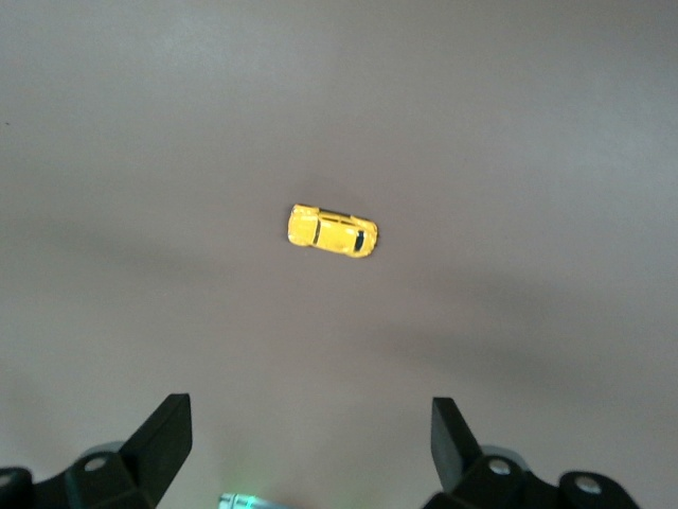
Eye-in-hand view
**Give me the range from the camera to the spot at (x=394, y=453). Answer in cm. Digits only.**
58.0

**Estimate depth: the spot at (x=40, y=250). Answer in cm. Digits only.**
53.4

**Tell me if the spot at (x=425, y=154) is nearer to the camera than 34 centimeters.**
no

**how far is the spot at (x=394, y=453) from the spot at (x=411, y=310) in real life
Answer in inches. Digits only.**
8.7

